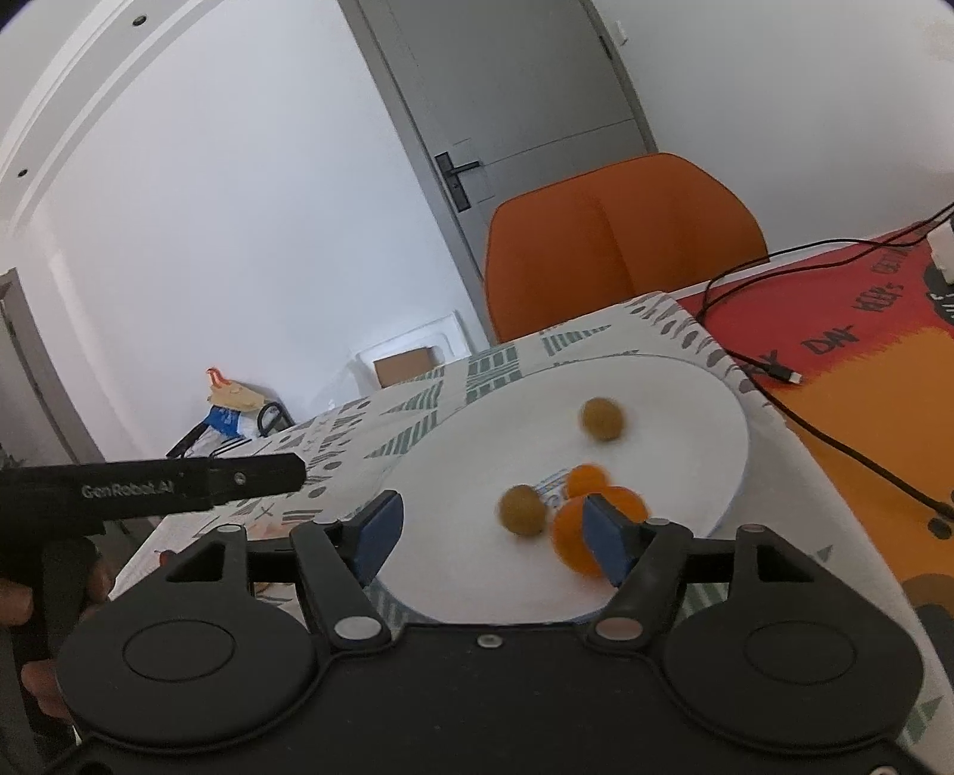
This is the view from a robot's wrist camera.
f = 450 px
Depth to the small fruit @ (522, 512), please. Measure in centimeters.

21.9 centimeters.

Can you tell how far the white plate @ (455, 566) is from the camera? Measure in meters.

0.216 meters.

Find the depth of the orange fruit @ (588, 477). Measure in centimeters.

21.8 centimeters.

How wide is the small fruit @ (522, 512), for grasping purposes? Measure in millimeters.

23 millimeters.

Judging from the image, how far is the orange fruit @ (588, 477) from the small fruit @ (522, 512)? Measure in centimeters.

3.8 centimeters.

